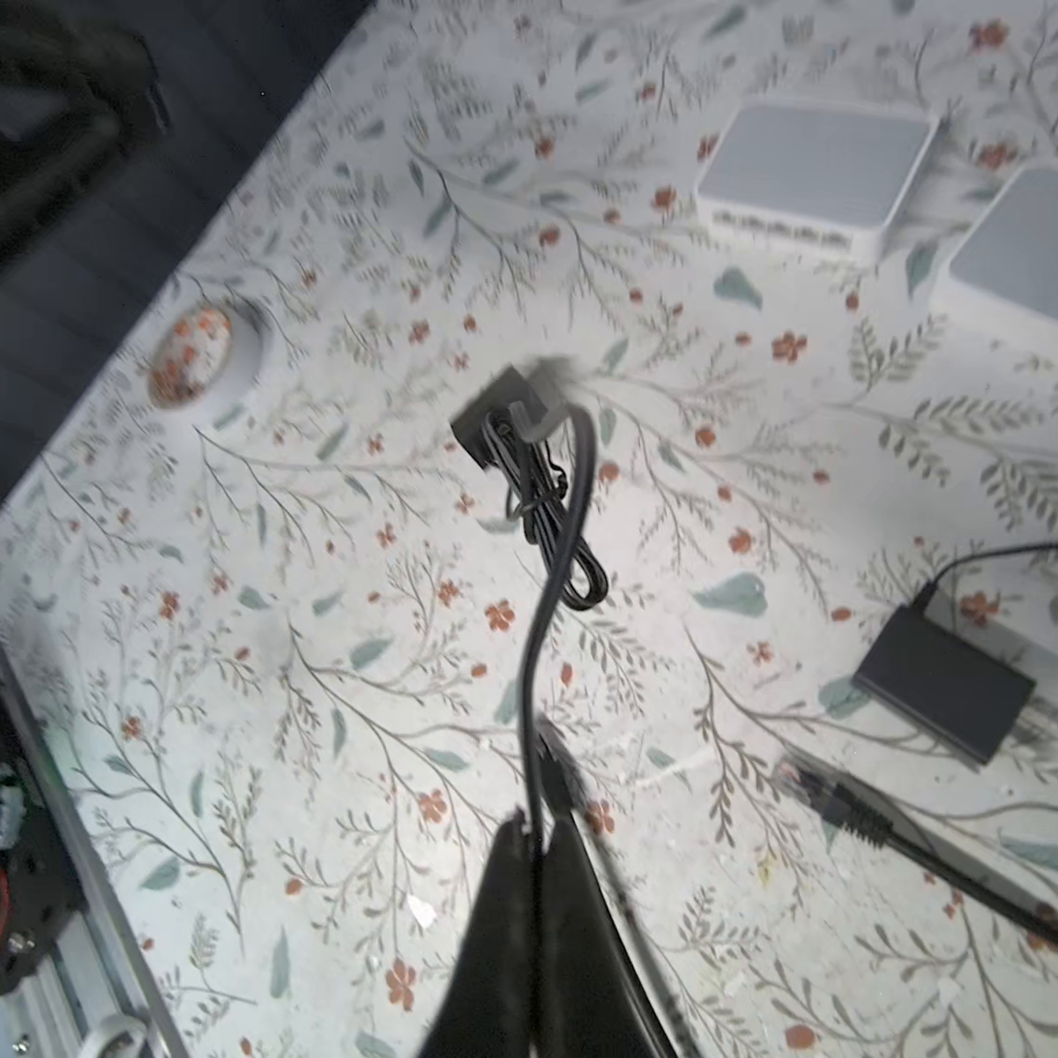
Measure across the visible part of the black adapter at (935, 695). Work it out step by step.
True size ≈ 3.4 cm
Opposite edges: (918, 724), (969, 643)
Apparent size = √((969 - 918)² + (724 - 643)²) = 96 px
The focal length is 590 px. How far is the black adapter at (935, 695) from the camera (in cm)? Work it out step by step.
Distance from the camera = focal length · true size / apparent size = 590 · 3.4 / 96 = 20.9 cm
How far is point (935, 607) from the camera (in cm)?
25.0
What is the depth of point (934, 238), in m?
0.30
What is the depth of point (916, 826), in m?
0.23
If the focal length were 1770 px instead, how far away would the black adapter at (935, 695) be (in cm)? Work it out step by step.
Distance from the camera = focal length · true size / apparent size = 1770 · 3.4 / 96 = 62.7 cm
